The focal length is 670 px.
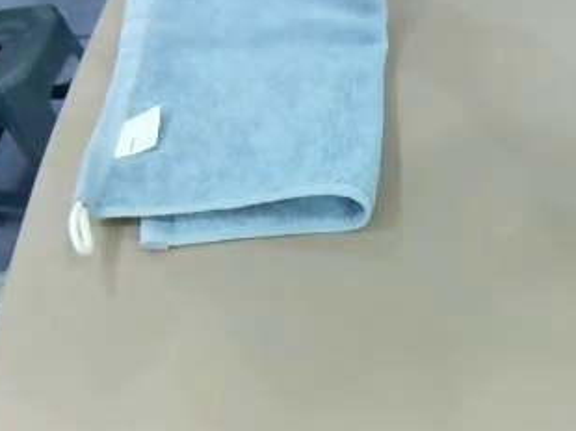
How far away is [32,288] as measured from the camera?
39.2cm

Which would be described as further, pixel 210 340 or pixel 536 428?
pixel 210 340

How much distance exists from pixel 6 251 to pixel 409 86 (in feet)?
4.402

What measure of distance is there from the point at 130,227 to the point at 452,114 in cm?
21.6

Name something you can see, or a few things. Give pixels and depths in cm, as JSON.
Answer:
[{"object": "towel", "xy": [251, 47], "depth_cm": 47.1}]

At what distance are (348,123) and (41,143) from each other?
107.5 cm

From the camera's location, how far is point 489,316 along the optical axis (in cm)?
34.4

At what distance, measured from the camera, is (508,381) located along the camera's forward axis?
32.2cm

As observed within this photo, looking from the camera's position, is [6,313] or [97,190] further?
[97,190]

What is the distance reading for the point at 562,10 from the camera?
0.484 metres

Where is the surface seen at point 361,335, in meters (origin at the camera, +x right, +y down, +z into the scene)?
(0.038, 0.063, 0.348)

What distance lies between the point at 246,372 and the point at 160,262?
88mm

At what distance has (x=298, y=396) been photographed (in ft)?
1.092

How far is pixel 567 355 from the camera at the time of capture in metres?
0.326

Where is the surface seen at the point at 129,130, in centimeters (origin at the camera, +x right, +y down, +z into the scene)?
(-10.8, -5.8, 44.5)

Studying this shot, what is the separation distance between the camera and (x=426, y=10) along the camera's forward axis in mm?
494

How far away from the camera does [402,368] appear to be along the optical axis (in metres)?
0.334

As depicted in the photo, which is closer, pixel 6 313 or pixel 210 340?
pixel 210 340
